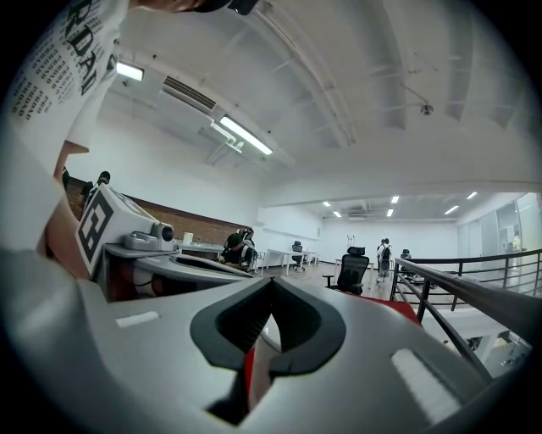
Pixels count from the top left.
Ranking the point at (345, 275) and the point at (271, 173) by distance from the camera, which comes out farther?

point at (271, 173)

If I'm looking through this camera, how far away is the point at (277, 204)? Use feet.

11.4

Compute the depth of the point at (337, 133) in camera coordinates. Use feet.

6.8

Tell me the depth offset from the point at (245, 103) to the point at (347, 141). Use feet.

1.3

